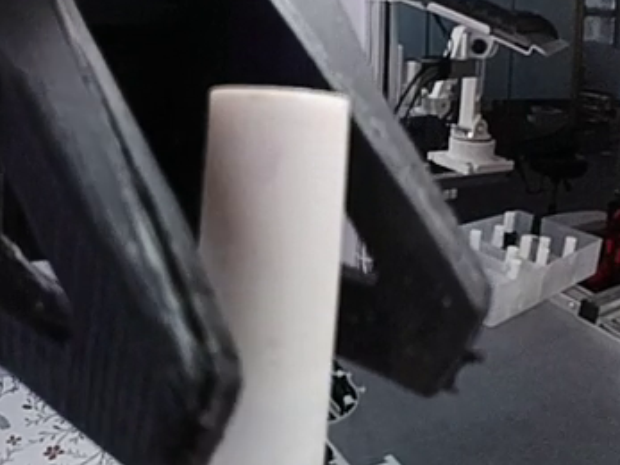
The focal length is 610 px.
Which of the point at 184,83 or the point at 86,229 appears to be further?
the point at 184,83

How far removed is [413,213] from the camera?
0.07 metres

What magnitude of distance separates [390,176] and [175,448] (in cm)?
3.6

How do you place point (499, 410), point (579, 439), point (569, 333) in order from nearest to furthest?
point (579, 439) < point (499, 410) < point (569, 333)

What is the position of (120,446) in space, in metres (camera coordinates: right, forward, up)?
(-0.018, 0.054, -0.020)

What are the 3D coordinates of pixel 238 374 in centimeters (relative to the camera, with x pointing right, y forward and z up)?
(-0.6, 4.9, -1.2)

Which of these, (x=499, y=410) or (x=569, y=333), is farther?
(x=569, y=333)

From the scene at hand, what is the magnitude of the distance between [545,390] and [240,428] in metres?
0.62

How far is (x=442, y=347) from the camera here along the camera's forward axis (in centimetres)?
6.4

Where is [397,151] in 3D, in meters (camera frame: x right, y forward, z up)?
(0.010, 0.069, 0.009)

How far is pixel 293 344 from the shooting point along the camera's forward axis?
0.195ft

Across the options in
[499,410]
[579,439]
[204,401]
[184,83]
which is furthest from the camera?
[499,410]

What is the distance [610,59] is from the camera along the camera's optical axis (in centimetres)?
419.5

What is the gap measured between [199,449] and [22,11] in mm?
48

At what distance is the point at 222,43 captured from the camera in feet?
0.30

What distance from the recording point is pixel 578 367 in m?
0.65

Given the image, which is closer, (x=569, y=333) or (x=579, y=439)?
(x=579, y=439)

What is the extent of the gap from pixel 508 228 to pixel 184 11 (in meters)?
0.87

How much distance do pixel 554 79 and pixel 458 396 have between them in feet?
13.97

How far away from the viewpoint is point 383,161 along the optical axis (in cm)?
6.7

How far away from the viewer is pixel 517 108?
4236mm

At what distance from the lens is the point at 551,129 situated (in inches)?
161.19

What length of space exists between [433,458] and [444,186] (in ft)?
2.81
